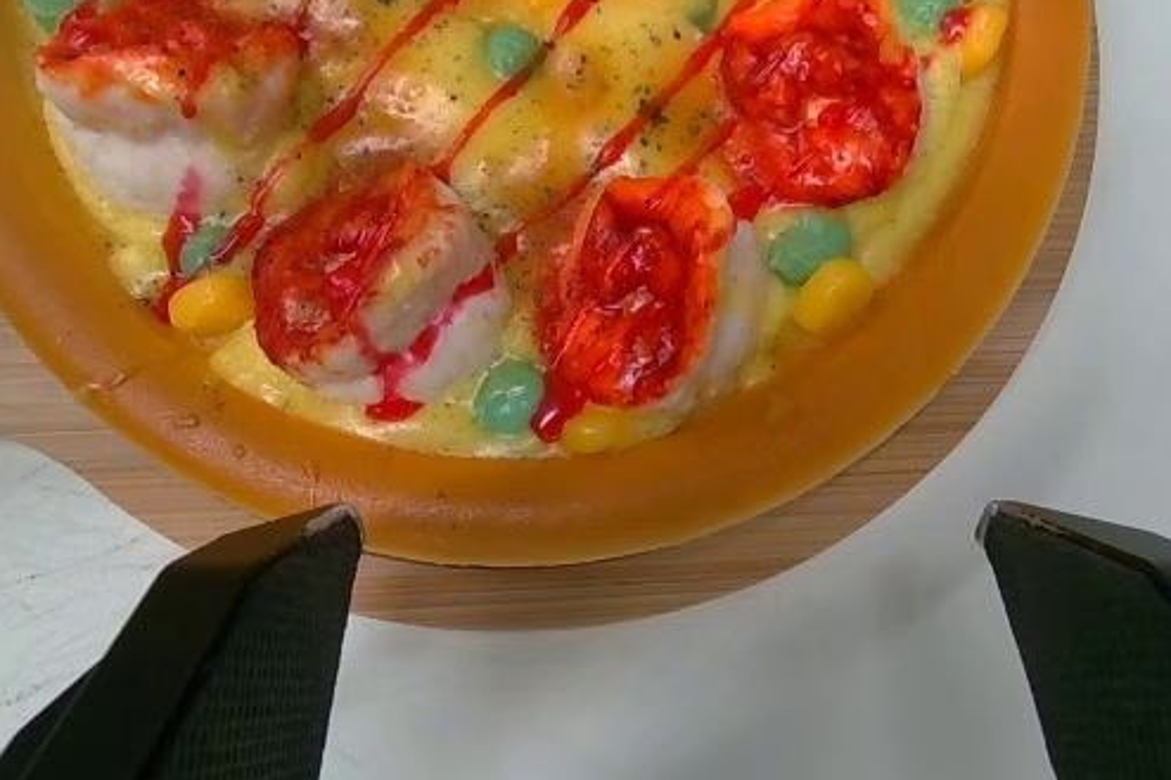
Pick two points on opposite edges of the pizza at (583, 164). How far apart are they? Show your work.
Physical size ≈ 12.9 cm
Edges: (62, 164), (968, 164)
Size in the image = 968 − 62 = 906 px
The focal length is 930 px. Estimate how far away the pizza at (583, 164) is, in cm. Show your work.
Distance = focal length × physical size / size in the image = 930 × 12.9 / 906 = 13.2 cm
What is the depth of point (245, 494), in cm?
12.4
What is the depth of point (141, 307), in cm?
12.6
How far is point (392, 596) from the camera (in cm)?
14.1
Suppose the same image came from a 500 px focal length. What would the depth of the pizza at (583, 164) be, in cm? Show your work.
Distance = focal length × physical size / size in the image = 500 × 12.9 / 906 = 7.1 cm
